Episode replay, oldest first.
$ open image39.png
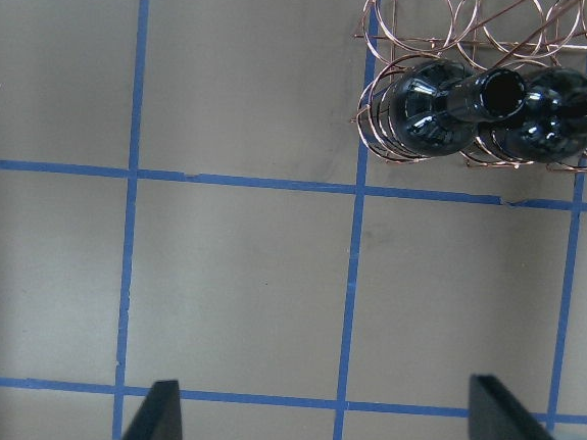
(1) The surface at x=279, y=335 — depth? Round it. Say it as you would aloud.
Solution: Twenty inches.
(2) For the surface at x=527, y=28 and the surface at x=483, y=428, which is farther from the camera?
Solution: The surface at x=527, y=28.
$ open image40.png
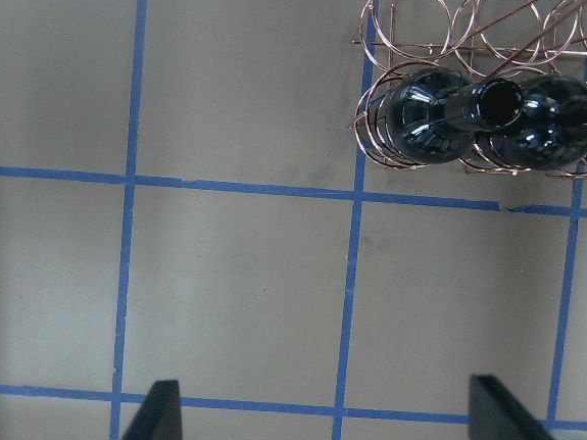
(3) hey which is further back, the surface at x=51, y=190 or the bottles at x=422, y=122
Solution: The surface at x=51, y=190.
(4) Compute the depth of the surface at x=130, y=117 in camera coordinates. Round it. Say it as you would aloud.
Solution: Nineteen inches.
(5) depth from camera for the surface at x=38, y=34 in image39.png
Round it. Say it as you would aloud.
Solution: Nineteen inches.
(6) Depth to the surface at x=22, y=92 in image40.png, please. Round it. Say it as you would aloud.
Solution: Nineteen inches.
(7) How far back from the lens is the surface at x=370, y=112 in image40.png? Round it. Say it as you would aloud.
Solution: Seventeen inches.
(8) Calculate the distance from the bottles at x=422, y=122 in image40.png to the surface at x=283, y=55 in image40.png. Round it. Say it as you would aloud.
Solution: Nine inches.
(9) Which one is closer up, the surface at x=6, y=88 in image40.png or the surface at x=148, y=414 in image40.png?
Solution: The surface at x=148, y=414 in image40.png.
